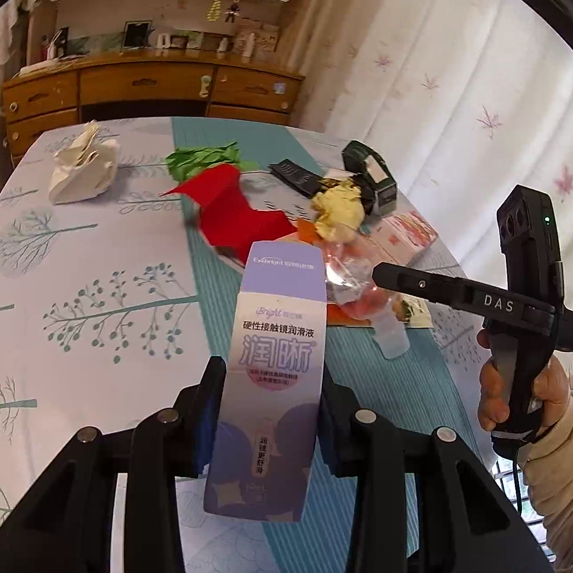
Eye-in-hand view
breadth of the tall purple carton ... 33 mm.
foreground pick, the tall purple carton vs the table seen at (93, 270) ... The tall purple carton.
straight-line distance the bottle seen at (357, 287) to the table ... 222 mm.
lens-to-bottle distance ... 223 mm.
